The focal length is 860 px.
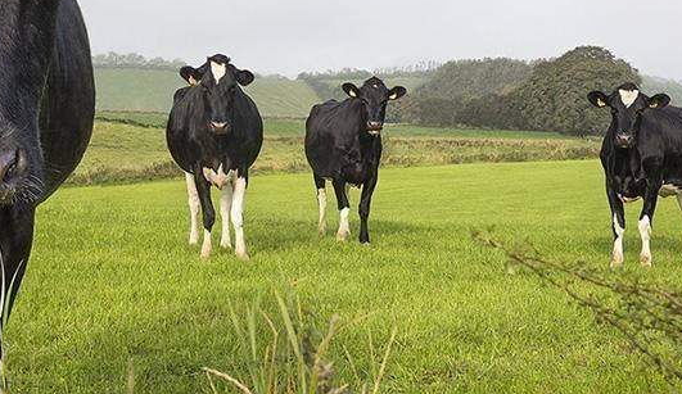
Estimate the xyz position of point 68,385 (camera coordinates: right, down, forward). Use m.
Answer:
(-1.73, 1.19, 5.46)

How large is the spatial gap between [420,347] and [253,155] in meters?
8.03

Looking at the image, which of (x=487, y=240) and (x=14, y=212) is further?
(x=14, y=212)

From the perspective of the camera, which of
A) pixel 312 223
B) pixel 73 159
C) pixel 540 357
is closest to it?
pixel 73 159

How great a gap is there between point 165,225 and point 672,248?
1055 cm

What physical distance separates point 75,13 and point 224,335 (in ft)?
9.92

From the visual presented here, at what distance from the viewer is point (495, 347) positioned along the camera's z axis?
23.8 feet

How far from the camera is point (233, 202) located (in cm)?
1383

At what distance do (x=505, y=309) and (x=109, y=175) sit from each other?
36711 millimetres

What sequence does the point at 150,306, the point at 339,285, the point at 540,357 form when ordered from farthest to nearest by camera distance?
the point at 339,285
the point at 150,306
the point at 540,357

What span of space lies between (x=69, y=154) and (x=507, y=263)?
11.6ft

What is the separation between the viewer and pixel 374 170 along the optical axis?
17031 millimetres

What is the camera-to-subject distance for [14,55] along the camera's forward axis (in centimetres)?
281

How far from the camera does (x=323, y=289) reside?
1024cm

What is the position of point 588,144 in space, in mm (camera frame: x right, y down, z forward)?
(17317, -3725, 60622)

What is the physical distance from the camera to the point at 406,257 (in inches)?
538

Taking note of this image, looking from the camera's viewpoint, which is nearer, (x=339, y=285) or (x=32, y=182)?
(x=32, y=182)

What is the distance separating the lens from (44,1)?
119 inches

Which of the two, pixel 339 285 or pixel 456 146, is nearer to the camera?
pixel 339 285

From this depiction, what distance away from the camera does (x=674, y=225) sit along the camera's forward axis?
24.0m

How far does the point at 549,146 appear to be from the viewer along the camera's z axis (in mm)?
58401

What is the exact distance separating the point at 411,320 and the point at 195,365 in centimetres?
263

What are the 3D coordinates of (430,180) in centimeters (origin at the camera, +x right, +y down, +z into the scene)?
(401, -77, 3859)
